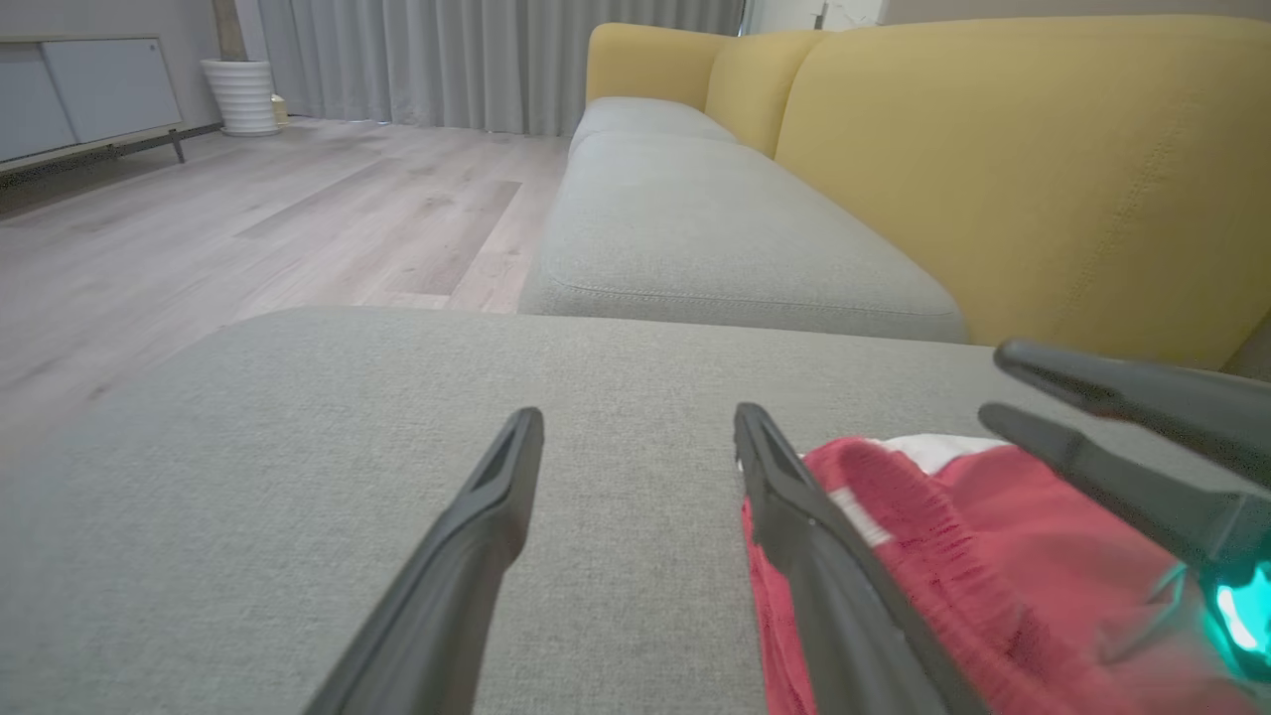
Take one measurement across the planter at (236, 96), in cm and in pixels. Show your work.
True span ≈ 28.2 cm
Endpoints: (216, 100), (271, 92)
Span in pixels = √((271 − 216)² + (100 − 92)²) = 56 px
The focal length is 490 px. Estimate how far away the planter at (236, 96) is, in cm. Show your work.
Distance = focal length × true span / span in pixels = 490 × 28.2 / 56 = 246.8 cm
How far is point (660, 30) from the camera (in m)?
2.43
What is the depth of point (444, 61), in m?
3.10
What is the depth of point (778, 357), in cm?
36.3
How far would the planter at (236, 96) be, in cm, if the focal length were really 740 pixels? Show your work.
Distance = focal length × true span / span in pixels = 740 × 28.2 / 56 = 372.6 cm
